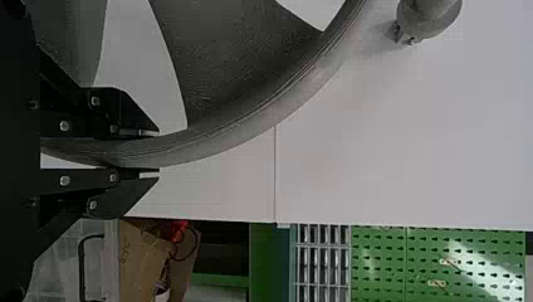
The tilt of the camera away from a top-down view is 7°.
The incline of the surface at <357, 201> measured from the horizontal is 0°.
